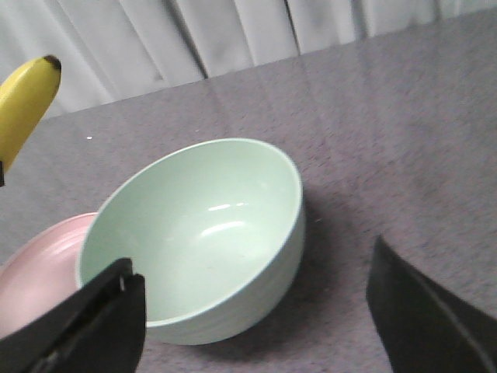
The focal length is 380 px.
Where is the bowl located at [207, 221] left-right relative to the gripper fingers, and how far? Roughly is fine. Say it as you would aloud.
Five centimetres to the left
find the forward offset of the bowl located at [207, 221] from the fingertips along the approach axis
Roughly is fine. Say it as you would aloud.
Twenty-seven centimetres
